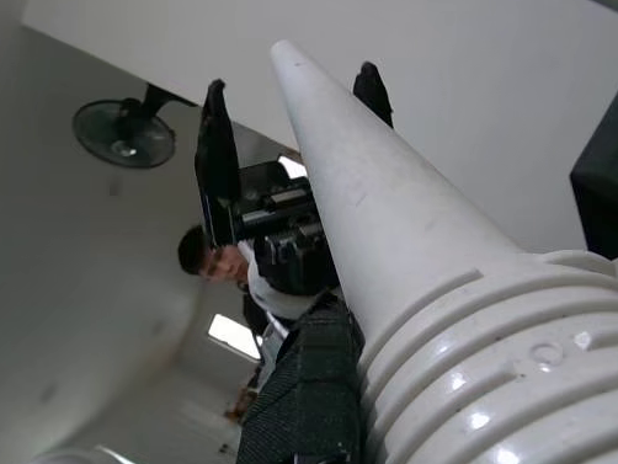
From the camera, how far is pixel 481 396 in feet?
0.20

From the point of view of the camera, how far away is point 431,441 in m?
0.06

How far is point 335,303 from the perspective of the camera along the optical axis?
89 millimetres

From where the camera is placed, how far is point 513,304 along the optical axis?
0.06m

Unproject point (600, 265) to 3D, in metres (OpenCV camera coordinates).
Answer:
(0.044, 0.005, 0.074)

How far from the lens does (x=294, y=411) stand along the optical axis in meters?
0.06

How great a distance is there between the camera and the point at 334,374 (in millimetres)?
68

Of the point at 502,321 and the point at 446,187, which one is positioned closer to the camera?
the point at 502,321

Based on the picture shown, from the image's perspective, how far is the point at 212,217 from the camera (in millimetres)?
227

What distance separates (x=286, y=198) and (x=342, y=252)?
13.3 centimetres

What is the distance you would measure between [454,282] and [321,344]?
2.2 cm

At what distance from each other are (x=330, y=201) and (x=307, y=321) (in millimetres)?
38

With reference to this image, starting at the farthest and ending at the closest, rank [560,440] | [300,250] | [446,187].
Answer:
[300,250] > [446,187] > [560,440]

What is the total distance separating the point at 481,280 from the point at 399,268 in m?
0.02

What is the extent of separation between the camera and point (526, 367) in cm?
6.0

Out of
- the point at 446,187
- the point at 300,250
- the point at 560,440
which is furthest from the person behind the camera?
the point at 300,250

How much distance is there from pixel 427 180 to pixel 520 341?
0.146 ft

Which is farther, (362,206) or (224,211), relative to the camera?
(224,211)

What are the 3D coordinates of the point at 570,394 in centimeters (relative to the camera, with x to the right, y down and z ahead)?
(3.1, 2.0, 5.8)

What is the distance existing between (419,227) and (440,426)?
3.5cm

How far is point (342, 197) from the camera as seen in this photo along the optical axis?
106 millimetres

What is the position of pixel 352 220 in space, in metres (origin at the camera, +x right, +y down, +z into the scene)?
(0.009, -0.002, 0.098)

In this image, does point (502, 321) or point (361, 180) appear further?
point (361, 180)
